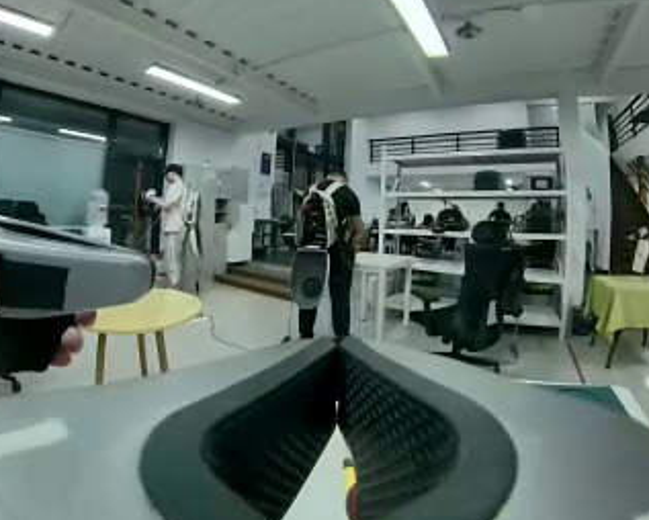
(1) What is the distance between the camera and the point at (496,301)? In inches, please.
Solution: Its depth is about 74.3 inches.
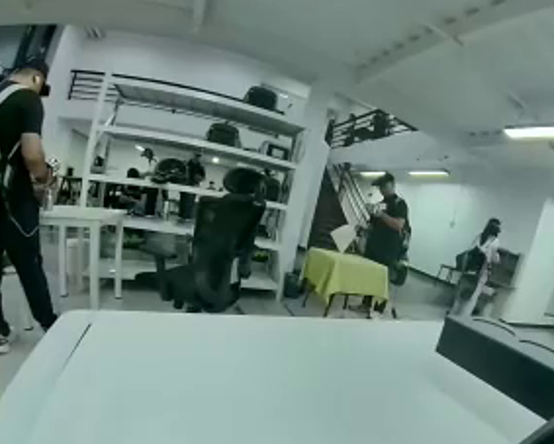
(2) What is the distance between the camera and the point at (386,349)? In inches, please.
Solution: Its depth is about 16.4 inches.
